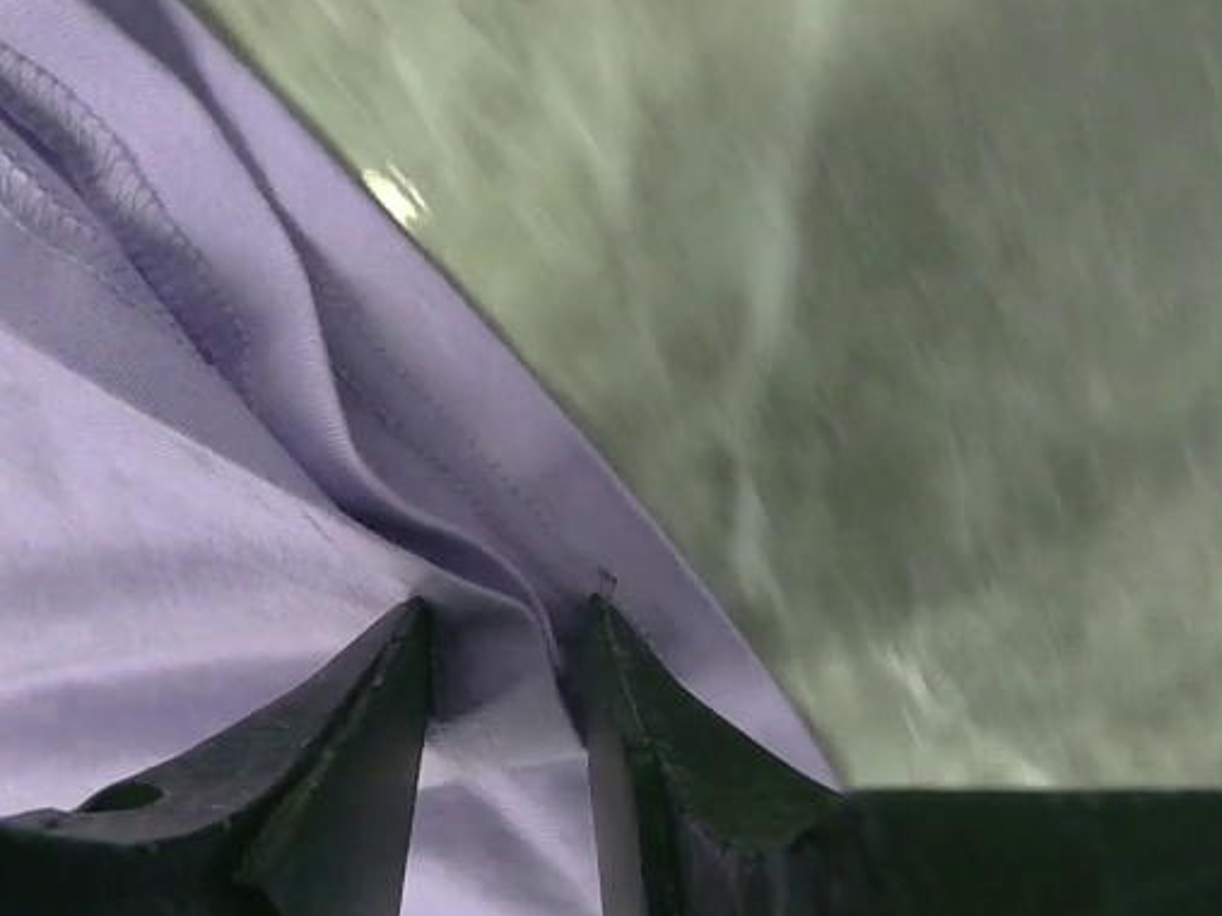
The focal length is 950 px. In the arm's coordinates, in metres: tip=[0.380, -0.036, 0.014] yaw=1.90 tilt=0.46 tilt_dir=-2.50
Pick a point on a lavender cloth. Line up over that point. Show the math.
Lavender cloth: pixel (121, 408)
Where the gripper would land: (506, 629)
Error right in the picture: about -0.055 m
Error up in the picture: about 0.036 m
Picture right, in the arm's axes = (cos(yaw), sin(yaw)) = (cos(1.90), sin(1.90)) = (-0.323, 0.946)
Picture up, in the arm's axes = (-sin(yaw), cos(yaw)) = (-0.946, -0.323)
Move = error right * picture right + error up * picture up = -0.055 * (-0.323, 0.946) + 0.036 * (-0.946, -0.323) = (-0.016, -0.064) m
Target = tip + move = (0.380, -0.036) + (-0.016, -0.064) = (0.364, -0.100) m
Length of the move = sqrt((-0.016)^2 + (-0.064)^2) = 0.066 m
Lined up before moving (within 0.02 m)? 0.066 >= 0.02, so no
